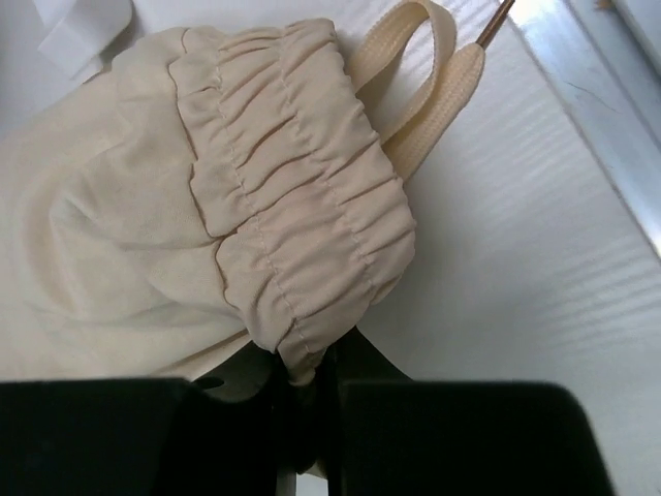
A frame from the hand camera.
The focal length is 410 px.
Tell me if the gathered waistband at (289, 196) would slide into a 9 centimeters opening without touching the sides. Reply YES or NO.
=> YES
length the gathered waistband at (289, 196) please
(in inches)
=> approximately 3.3 inches
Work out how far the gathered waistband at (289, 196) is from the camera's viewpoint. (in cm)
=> approximately 10.0 centimeters
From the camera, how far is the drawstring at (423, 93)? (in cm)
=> approximately 12.2 centimeters
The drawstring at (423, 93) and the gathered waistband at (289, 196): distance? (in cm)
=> approximately 5.6 centimeters
